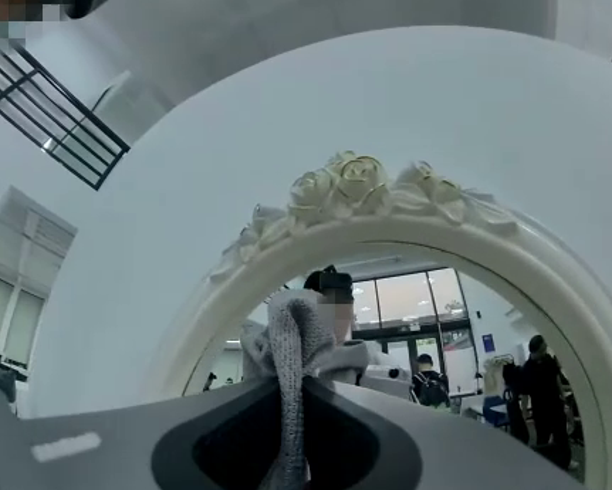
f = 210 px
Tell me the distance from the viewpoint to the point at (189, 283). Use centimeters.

25.6 centimeters or so.

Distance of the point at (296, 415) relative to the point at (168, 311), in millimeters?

It's about 245 millimeters.

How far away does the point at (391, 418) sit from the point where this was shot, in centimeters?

About 5.7 centimeters from the camera.

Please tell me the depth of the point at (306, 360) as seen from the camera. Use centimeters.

Around 9.7 centimeters.

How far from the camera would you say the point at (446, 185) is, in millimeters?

168 millimeters or so.

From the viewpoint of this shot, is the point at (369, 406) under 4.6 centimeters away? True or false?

False

